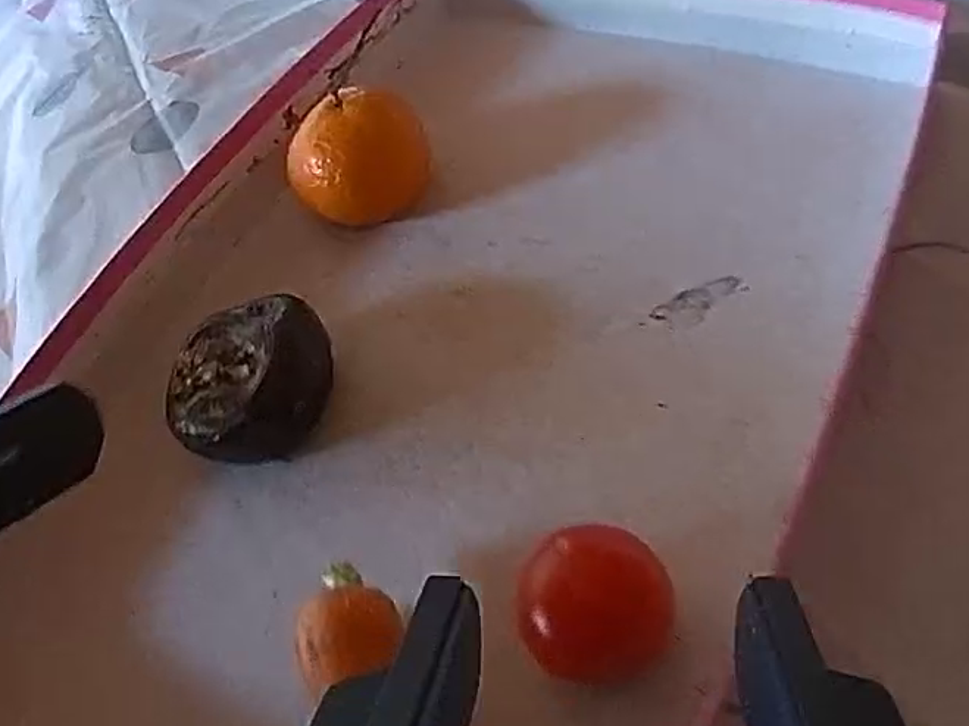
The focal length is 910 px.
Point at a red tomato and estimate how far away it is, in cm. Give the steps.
Position in the image: (597, 603)
Endpoints: (596, 523), (596, 687)
Size in the image = 687 - 523 = 164 px
Real size ≈ 3.0 cm
Distance from the camera = focal length · real size / size in the image = 910 · 3.0 / 164 = 16.6 cm
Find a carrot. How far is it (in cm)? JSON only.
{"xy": [347, 629], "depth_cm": 16.1}
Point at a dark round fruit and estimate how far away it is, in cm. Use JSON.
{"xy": [252, 379], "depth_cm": 19.7}
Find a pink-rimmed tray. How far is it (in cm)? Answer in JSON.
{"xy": [862, 277], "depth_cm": 22.1}
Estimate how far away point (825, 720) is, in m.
0.088
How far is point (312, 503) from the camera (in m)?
0.203
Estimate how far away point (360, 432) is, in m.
0.213
